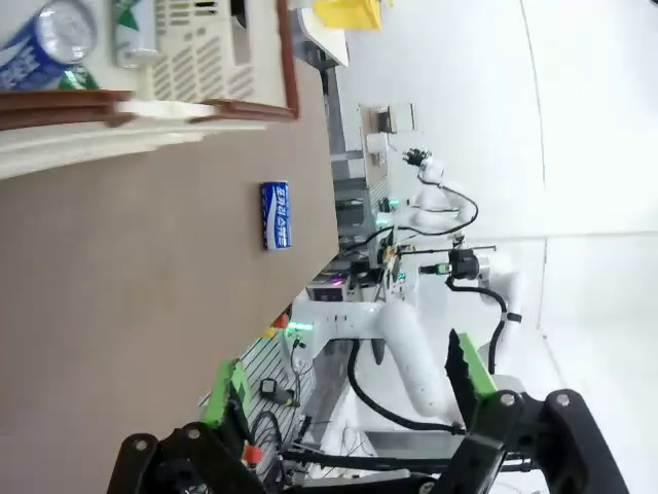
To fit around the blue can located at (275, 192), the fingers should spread 5.2cm.
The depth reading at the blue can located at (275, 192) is 69.8cm.
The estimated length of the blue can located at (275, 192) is 13.0cm.
